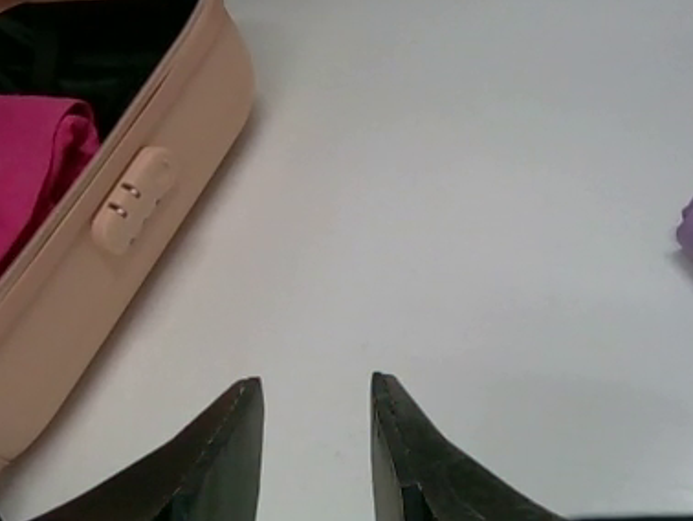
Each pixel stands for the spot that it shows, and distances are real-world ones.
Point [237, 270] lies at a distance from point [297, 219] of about 5.6 centimetres.
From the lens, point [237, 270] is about 50.8 centimetres away.
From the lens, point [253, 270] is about 50.2 centimetres away.
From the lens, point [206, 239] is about 54.1 centimetres away.
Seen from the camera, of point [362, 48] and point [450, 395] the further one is point [362, 48].
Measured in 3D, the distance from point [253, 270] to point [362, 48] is 22.7 centimetres.
